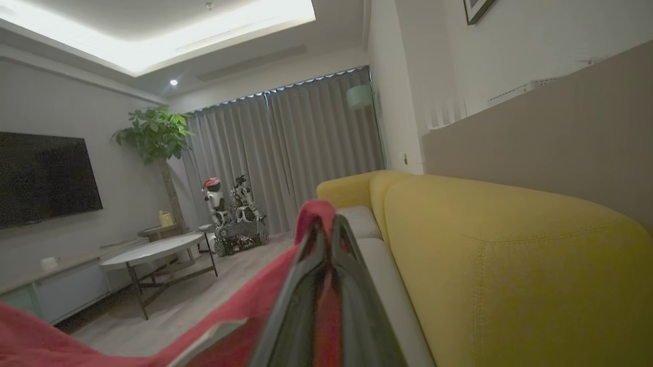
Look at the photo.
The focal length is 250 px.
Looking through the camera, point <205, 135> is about 382.5 cm away.
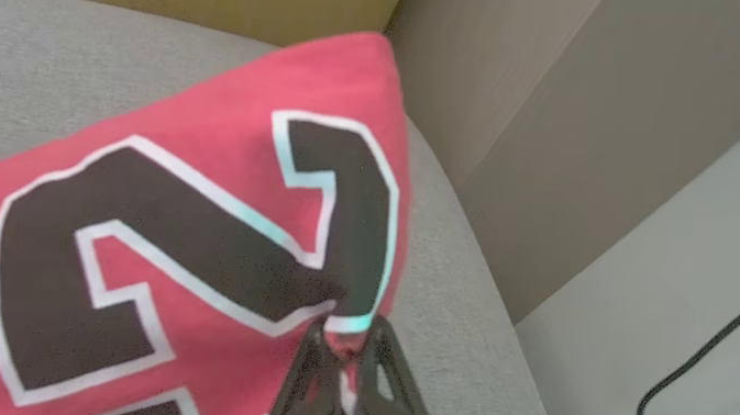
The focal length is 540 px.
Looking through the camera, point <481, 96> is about 41.4 cm away.
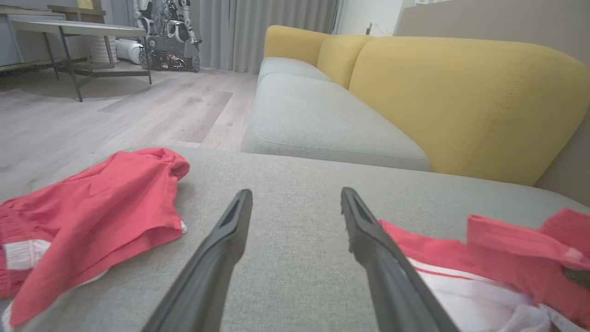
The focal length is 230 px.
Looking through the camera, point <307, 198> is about 31.7 cm away.
